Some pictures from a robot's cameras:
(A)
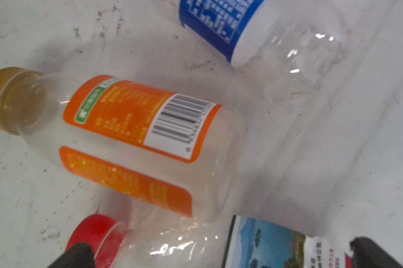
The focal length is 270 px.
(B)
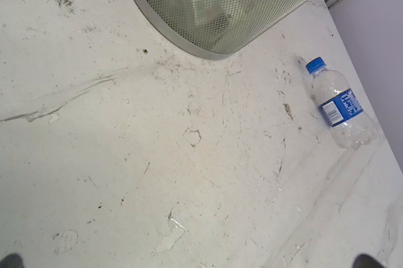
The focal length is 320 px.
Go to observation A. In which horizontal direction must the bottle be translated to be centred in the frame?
Right.
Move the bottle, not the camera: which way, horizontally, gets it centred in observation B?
Left.
